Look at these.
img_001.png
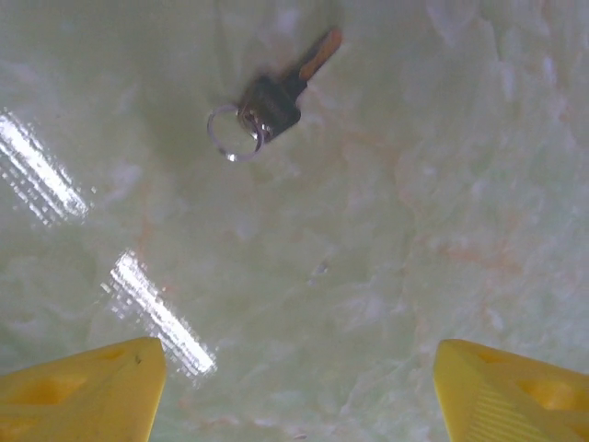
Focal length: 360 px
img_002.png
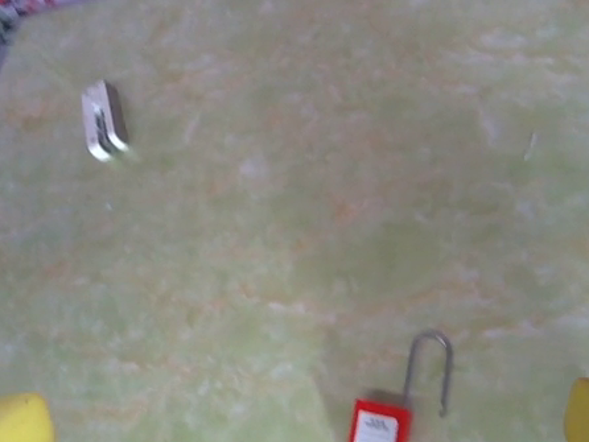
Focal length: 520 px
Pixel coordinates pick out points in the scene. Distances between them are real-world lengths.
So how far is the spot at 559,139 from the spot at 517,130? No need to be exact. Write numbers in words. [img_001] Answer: Three centimetres
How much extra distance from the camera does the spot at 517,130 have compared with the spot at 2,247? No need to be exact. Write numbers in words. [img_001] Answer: Five centimetres
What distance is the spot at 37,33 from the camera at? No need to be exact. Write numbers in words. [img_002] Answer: Seventy-nine centimetres
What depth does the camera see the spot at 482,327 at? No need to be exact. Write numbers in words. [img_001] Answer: Twenty-five centimetres
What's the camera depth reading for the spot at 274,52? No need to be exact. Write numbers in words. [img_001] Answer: Fourteen centimetres
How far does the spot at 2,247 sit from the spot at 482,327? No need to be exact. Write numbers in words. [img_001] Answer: Twenty-seven centimetres
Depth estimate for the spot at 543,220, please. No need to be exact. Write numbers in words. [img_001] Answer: Twenty-two centimetres
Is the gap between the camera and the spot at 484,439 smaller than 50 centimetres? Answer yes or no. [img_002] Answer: Yes
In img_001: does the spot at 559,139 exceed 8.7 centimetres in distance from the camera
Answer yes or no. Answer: Yes
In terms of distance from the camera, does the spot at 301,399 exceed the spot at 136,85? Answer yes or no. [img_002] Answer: No
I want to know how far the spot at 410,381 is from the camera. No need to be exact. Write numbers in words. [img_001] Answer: Twenty-five centimetres
